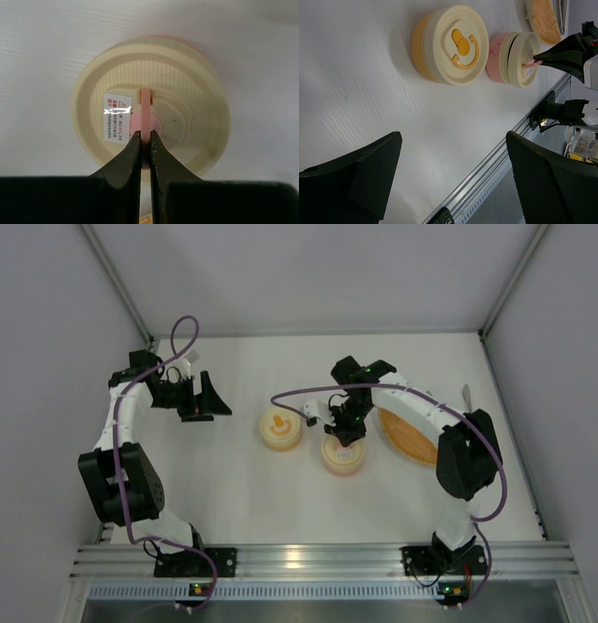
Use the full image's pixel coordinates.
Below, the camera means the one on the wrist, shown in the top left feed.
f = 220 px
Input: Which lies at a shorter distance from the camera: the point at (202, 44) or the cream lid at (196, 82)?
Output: The cream lid at (196, 82)
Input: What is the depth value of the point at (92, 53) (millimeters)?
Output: Around 214 mm
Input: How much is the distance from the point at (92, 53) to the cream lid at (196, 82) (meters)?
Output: Around 0.121 m
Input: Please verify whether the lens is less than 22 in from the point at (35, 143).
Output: Yes
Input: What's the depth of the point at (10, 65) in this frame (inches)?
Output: Around 9.1 in
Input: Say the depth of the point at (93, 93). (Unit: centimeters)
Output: Around 15.2 cm
